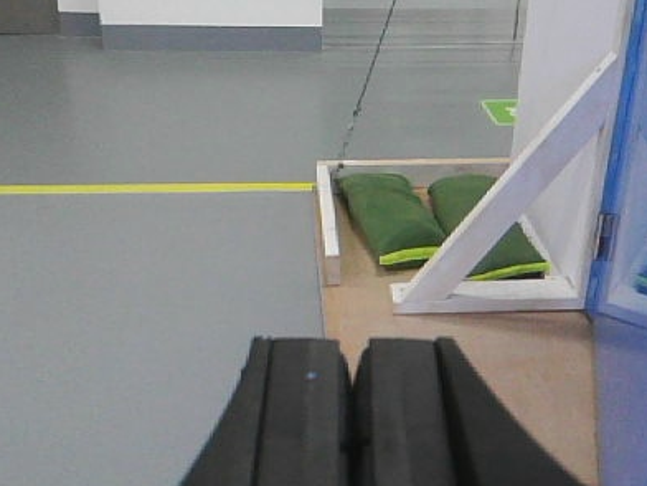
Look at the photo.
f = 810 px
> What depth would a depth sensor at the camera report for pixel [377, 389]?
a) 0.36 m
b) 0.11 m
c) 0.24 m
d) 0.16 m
b
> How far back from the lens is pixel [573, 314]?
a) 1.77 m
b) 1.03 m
a
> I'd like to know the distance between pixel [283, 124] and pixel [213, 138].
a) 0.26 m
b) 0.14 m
a
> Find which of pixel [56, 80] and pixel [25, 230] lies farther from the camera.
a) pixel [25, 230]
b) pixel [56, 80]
b
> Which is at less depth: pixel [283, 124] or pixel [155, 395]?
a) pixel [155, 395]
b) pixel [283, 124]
a
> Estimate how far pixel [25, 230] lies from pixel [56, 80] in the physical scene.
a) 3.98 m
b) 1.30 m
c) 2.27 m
b
